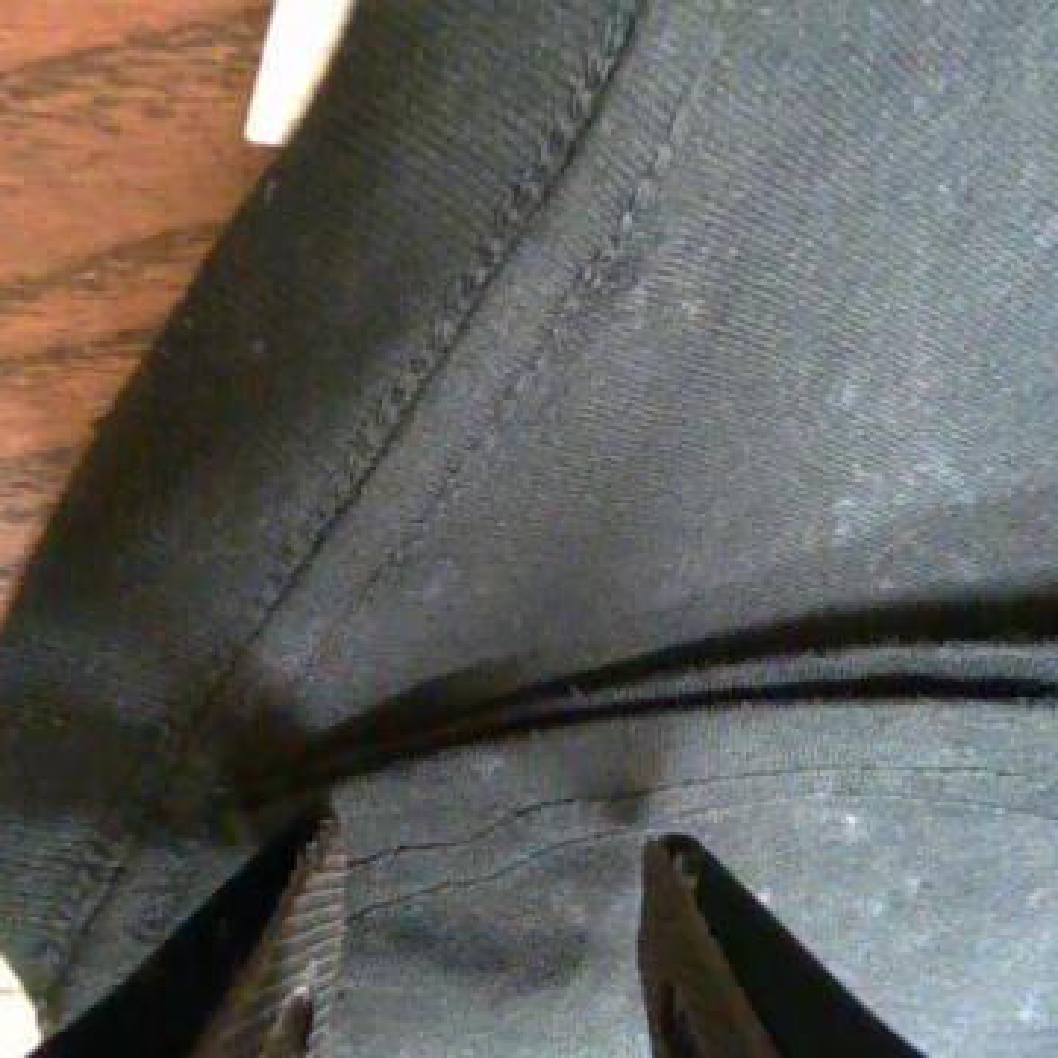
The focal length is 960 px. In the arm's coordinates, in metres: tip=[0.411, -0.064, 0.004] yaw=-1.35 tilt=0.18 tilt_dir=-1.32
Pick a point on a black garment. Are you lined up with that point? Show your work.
Black garment: at (777, 398)
Where the gripper would land: (474, 810)
Gap right in the image ~ 0.029 m
Gap up in the image ~ 0.045 m
Image right, in the arm's axes = (cos(yaw), sin(yaw)) = (cos(-1.35), sin(-1.35)) = (0.219, -0.976)
Image up, in the arm's axes = (-sin(yaw), cos(yaw)) = (0.976, 0.219)
Move = gap right * image right + gap up * image up = 0.029 * (0.219, -0.976) + 0.045 * (0.976, 0.219) = (0.050, -0.018) m
Target = tip + move = (0.411, -0.064) + (0.050, -0.018) = (0.461, -0.082) m
Distance to move = sqrt(0.050**2 + (-0.018)**2) = 0.053 m
Lined up (within 0.02 m)? 0.053 >= 0.02, so no
